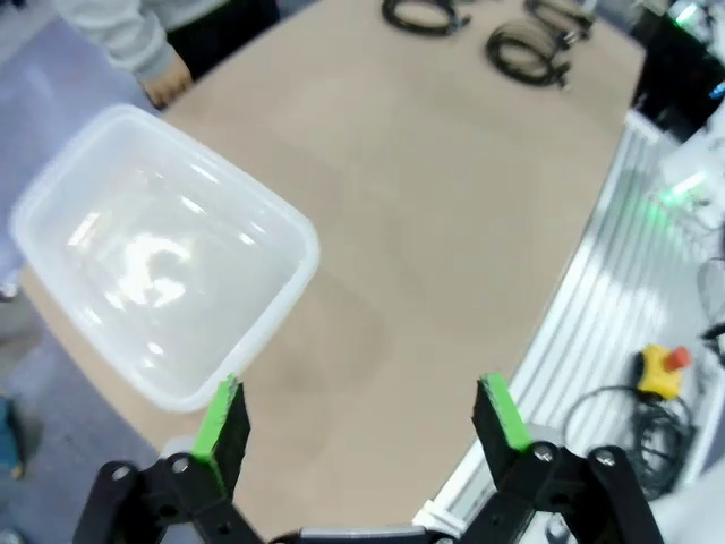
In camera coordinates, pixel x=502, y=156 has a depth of 21.5 inches.
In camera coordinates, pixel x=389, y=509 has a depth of 15.0 inches.
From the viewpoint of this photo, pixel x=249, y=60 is 23.0 inches away.
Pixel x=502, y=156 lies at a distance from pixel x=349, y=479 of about 18.3 inches.
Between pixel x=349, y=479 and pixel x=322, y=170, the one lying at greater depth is pixel x=322, y=170.
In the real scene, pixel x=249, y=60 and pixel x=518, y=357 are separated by 23.3 inches, point to point.
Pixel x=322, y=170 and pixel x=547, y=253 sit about 12.3 inches from each other.
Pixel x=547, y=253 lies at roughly 19.6 inches from the camera.
